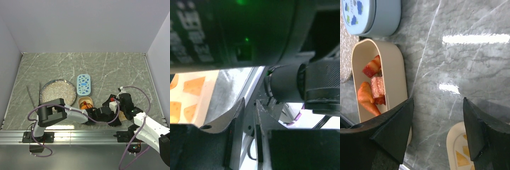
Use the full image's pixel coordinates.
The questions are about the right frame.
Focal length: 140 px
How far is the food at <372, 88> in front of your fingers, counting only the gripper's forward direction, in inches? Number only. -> 2.1
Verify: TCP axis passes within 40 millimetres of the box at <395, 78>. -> No
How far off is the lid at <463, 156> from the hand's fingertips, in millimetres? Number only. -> 77
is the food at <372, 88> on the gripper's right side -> No
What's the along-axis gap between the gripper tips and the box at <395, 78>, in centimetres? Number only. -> 5.7
